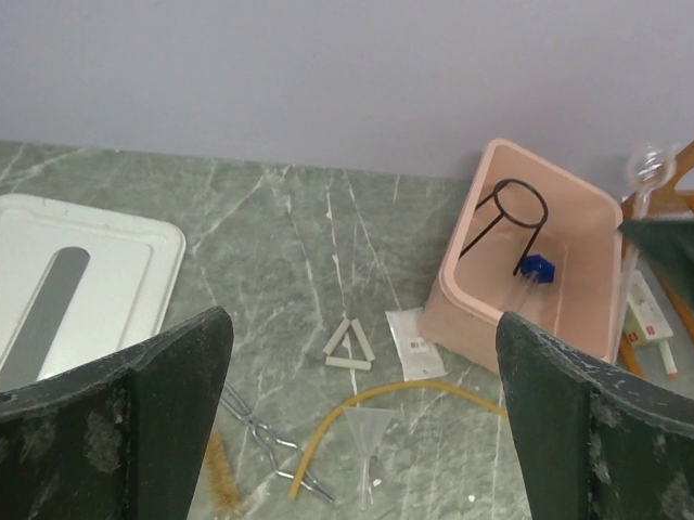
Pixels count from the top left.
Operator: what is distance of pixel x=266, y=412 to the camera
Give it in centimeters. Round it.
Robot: 51
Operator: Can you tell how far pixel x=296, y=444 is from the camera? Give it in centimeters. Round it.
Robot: 50
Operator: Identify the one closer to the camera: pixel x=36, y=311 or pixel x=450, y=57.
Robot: pixel x=36, y=311
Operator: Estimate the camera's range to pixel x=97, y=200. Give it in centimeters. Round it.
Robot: 60
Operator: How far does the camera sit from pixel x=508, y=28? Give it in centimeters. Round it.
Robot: 57
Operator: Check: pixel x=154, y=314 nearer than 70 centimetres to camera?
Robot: Yes
